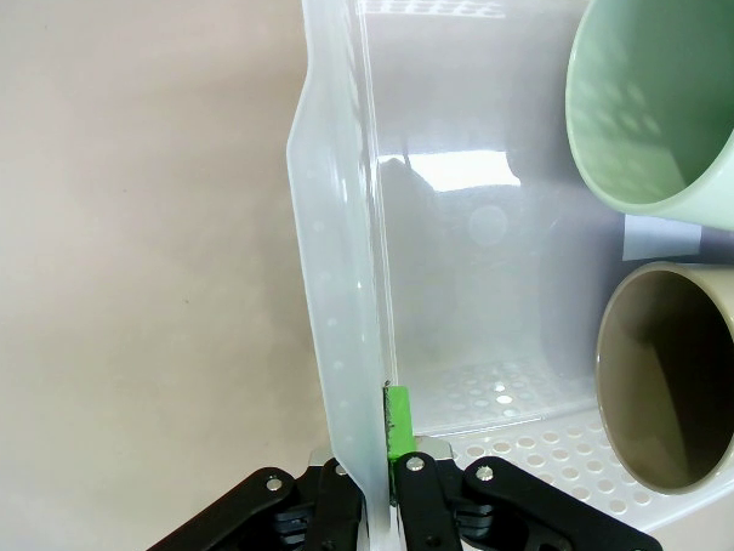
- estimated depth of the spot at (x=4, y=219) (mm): 148
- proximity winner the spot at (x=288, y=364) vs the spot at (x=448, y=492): spot at (x=448, y=492)
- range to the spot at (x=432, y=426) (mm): 199
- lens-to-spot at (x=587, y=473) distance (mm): 166
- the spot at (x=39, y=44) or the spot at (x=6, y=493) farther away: spot at (x=6, y=493)
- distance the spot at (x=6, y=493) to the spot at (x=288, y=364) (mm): 225
